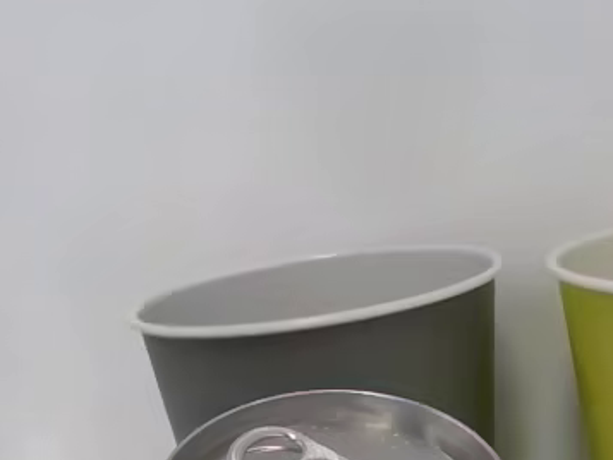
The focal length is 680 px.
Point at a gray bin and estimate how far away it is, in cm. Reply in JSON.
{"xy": [431, 326], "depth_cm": 29.6}
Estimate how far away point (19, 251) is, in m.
0.60
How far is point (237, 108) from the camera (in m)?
0.48
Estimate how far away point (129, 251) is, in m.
0.55
